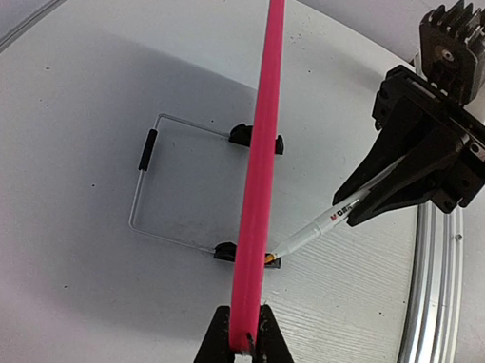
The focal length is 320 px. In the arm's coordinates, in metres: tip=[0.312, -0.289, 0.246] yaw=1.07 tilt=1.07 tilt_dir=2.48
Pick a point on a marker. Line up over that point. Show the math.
Marker: at (340, 210)
Spot straight below the gripper: (182, 334)
Error right in the image ≈ 0.069 m
Error up in the image ≈ 0.064 m
Image right, in the arm's axes = (cos(yaw), sin(yaw)) = (cos(1.07), sin(1.07)) = (0.480, 0.877)
Image up, in the arm's axes = (-sin(yaw), cos(yaw)) = (-0.877, 0.480)
Move = error right × image right + error up × image up = 0.069 × (0.480, 0.877) + 0.064 × (-0.877, 0.480) = (-0.023, 0.091) m
Target = tip + move = (0.312, -0.289) + (-0.023, 0.091) = (0.289, -0.198) m
Distance to move = √((-0.023)² + 0.091²) = 0.094 m
Lined up before moving (within 0.02 m)? 0.094 ≥ 0.02, so no
